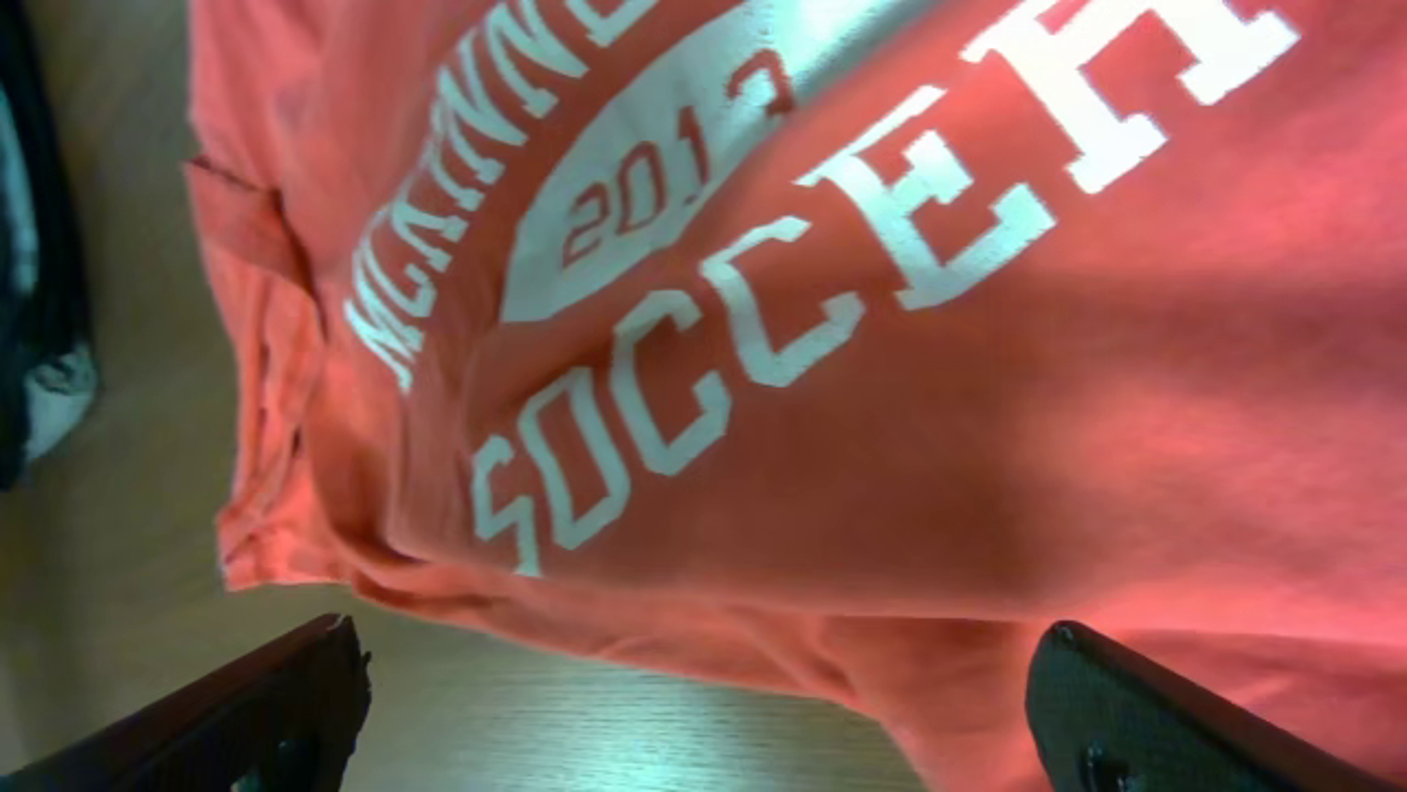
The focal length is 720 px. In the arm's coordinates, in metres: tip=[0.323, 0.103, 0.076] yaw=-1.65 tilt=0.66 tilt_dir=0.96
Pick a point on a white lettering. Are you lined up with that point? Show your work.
White lettering: pixel (774, 366)
Spot straight below the gripper: (870, 534)
Offset right in the picture ~ -0.027 m
Offset up in the picture ~ 0.033 m
Picture right, in the arm's axes = (cos(yaw), sin(yaw)) = (cos(-1.65), sin(-1.65)) = (-0.079, -0.997)
Picture up, in the arm's axes = (-sin(yaw), cos(yaw)) = (0.997, -0.079)
Move = offset right * picture right + offset up * picture up = -0.027 * (-0.079, -0.997) + 0.033 * (0.997, -0.079) = (0.035, 0.024) m
Goal = tip + move = (0.323, 0.103) + (0.035, 0.024) = (0.358, 0.127) m
Distance to move = sqrt(0.035**2 + 0.024**2) = 0.042 m
Lined up (within 0.02 m)? 0.042 >= 0.02, so no
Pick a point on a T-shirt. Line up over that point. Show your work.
T-shirt: pixel (818, 333)
Spot straight below the gripper: (870, 534)
Offset right in the picture ~ -0.017 m
Offset up in the picture ~ 0.041 m
Picture right, in the arm's axes = (cos(yaw), sin(yaw)) = (cos(-1.65), sin(-1.65)) = (-0.079, -0.997)
Picture up, in the arm's axes = (-sin(yaw), cos(yaw)) = (0.997, -0.079)
Move = offset right * picture right + offset up * picture up = -0.017 * (-0.079, -0.997) + 0.041 * (0.997, -0.079) = (0.042, 0.014) m
Goal = tip + move = (0.323, 0.103) + (0.042, 0.014) = (0.365, 0.117) m
Distance to move = sqrt(0.042**2 + 0.014**2) = 0.044 m
Lined up before moving (within 0.02 m)? 0.044 >= 0.02, so no
